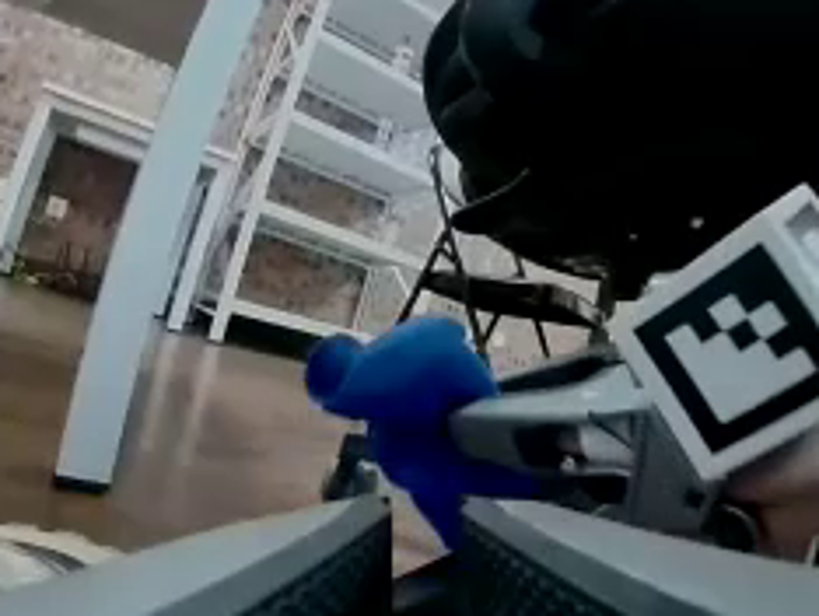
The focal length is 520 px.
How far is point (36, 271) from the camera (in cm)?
212.3
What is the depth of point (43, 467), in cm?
42.4
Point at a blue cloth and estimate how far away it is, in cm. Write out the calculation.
Position in the image: (400, 383)
Opposite edges: (378, 463), (483, 365)
Size in pixels = √((483 - 378)² + (463 - 365)²) = 144 px
Physical size ≈ 7.7 cm
Distance from the camera = focal length × physical size / size in pixels = 520 × 7.7 / 144 = 27.8 cm
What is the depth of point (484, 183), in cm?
54.3
